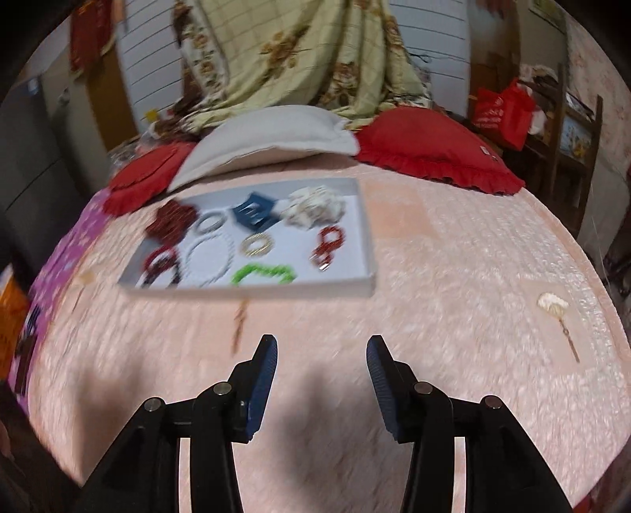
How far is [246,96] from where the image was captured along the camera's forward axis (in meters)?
0.747

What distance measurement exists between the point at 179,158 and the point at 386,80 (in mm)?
844

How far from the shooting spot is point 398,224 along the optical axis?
1.036 feet

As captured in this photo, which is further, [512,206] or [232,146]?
[232,146]

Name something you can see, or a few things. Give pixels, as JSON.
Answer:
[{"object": "cream shell-shaped hairpin", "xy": [556, 310]}]

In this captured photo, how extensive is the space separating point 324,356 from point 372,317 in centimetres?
6.1

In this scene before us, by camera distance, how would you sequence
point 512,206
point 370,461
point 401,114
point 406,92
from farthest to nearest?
1. point 406,92
2. point 401,114
3. point 512,206
4. point 370,461

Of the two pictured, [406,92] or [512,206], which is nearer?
[512,206]

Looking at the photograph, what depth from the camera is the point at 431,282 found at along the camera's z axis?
24.7 cm

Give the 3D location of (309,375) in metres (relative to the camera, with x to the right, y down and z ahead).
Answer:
(-0.007, 0.081, 0.197)

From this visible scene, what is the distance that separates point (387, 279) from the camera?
0.841 ft

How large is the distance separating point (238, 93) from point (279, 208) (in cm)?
79.7

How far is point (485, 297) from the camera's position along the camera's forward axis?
8.81 inches

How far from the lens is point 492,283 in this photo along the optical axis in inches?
9.22

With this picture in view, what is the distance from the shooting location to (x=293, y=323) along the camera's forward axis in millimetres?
233

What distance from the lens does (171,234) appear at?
334 millimetres

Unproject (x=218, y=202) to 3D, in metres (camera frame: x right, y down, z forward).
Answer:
(-0.179, -0.141, 0.398)

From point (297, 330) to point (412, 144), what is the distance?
42.2cm
